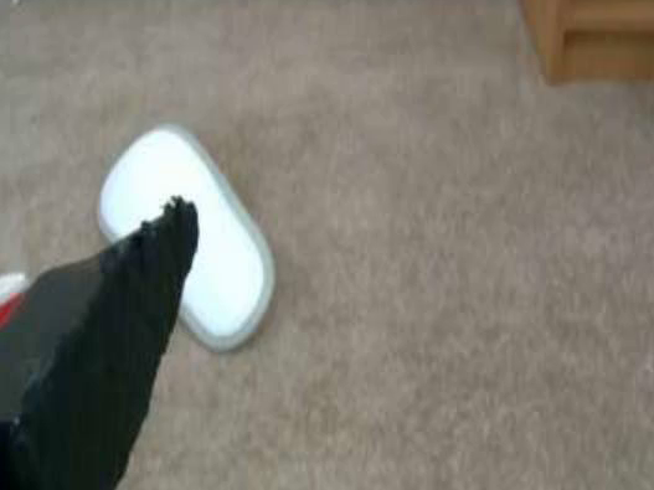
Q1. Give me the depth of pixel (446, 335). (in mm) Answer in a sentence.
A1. In camera coordinates, pixel (446, 335) has a depth of 517 mm.

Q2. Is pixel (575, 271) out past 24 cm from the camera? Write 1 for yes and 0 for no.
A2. 1

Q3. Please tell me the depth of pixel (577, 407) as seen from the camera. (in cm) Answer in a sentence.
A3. The distance from the camera to pixel (577, 407) is 45.5 cm.

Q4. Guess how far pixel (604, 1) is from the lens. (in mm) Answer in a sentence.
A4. Relative to the camera, pixel (604, 1) sits at a depth of 771 mm.

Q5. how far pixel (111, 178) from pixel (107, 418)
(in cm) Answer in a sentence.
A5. Measured in 3D, the distance from pixel (111, 178) to pixel (107, 418) is 60.9 cm.

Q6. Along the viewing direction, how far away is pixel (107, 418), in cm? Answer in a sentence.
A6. The range from the camera to pixel (107, 418) is 9.7 cm.

